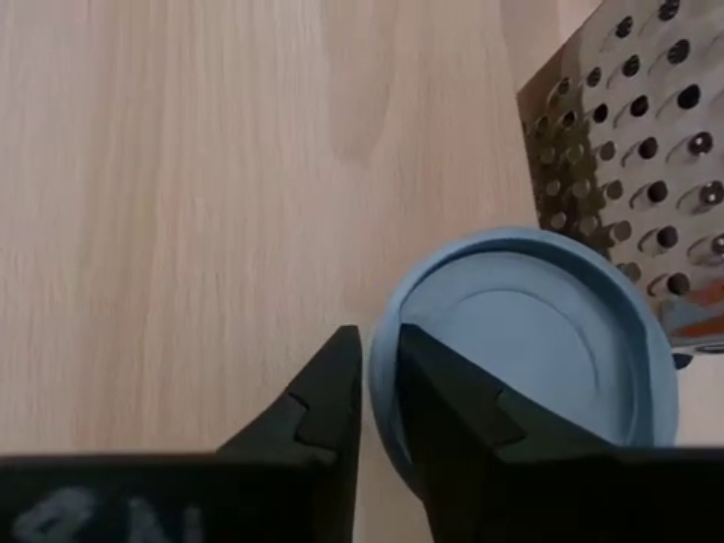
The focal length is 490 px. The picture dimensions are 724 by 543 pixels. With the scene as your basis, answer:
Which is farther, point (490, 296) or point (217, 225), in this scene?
point (217, 225)

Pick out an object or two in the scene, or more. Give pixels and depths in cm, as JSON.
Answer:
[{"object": "blue-topped can", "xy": [533, 362], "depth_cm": 11.2}]

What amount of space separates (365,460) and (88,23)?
0.522 feet

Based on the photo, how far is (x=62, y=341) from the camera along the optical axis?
12.6 cm

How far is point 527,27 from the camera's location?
191mm

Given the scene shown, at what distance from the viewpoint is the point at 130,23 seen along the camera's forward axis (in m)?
0.15

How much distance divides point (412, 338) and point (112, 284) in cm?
8.7

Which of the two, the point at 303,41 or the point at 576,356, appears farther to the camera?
the point at 303,41

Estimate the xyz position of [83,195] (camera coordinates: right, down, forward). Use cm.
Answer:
(-8.0, -2.2, 13.7)

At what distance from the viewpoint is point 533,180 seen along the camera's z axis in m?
0.19

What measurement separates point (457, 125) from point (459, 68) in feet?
0.07

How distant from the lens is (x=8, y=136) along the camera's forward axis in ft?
0.45

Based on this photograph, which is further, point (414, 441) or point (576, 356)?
point (576, 356)

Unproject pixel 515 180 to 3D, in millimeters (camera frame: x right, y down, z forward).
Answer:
(50, -30, 164)

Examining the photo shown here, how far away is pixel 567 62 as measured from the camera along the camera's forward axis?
17.5 cm

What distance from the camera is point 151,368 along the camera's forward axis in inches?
5.08

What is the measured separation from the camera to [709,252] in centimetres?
12.7

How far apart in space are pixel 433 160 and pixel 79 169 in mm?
108
